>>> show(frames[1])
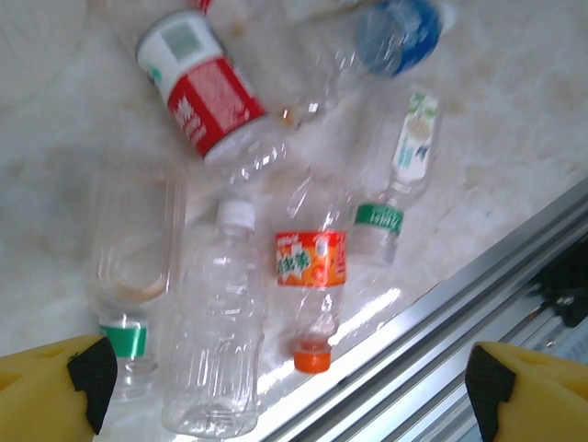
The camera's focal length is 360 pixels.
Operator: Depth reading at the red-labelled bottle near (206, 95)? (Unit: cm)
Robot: The camera is separated from the red-labelled bottle near (206, 95) by 25.1 cm.
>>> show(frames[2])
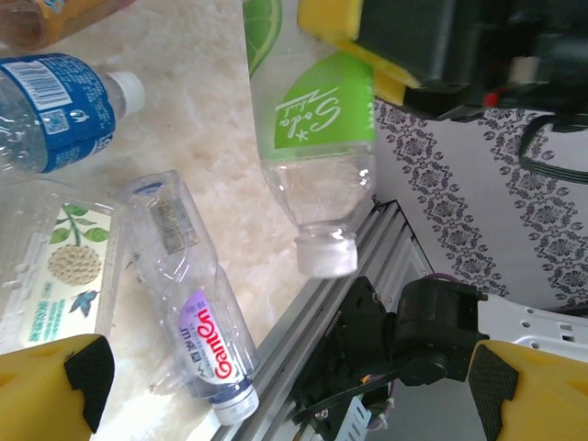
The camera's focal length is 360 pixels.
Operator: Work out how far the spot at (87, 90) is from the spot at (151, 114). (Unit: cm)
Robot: In the real scene, the spot at (87, 90) and the spot at (151, 114) are separated by 10.7 cm, point to point.
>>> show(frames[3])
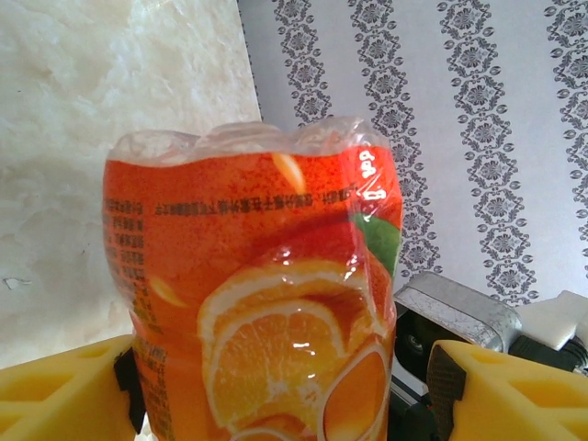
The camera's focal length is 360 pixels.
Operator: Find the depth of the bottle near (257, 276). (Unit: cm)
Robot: Judging by eye, the bottle near (257, 276) is 6.8 cm from the camera.
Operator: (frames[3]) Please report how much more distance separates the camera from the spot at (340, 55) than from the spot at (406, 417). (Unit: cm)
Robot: The difference in camera distance, the spot at (340, 55) minus the spot at (406, 417), is 47.0 cm.
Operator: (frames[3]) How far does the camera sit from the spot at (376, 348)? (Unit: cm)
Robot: The picture puts the spot at (376, 348) at a depth of 7.4 cm.
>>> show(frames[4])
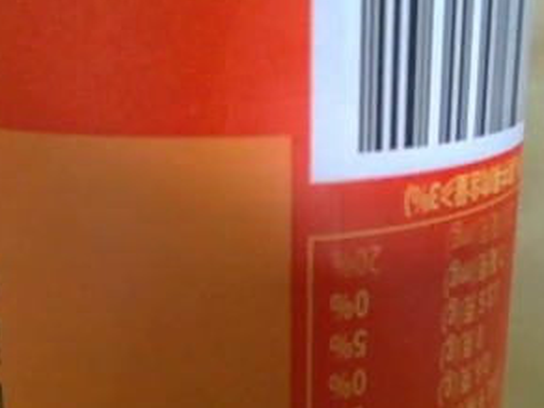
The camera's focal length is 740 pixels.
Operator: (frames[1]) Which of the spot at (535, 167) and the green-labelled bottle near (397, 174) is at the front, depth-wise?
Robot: Between the spot at (535, 167) and the green-labelled bottle near (397, 174), the one more in the foreground is the green-labelled bottle near (397, 174).
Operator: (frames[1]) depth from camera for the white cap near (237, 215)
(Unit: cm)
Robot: Looking through the camera, the white cap near (237, 215) is about 27.7 cm away.
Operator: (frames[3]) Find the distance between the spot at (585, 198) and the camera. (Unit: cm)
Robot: The distance from the camera to the spot at (585, 198) is 52.7 cm.
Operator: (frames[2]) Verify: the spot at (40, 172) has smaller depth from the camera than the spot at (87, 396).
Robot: No.
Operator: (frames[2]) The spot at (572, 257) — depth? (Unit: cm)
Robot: Judging by eye, the spot at (572, 257) is 55.1 cm from the camera.
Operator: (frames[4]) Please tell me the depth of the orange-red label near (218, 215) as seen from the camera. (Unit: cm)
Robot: The distance between the camera and the orange-red label near (218, 215) comes out to 5.2 cm.
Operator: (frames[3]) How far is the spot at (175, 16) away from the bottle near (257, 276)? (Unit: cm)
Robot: The straight-line distance between the spot at (175, 16) and the bottle near (257, 276) is 46.5 cm.
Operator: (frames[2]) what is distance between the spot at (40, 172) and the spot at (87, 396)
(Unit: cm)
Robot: The actual distance between the spot at (40, 172) and the spot at (87, 396) is close to 18.4 cm.
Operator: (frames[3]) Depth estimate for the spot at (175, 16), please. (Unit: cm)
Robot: The spot at (175, 16) appears at a camera distance of 43.2 cm.
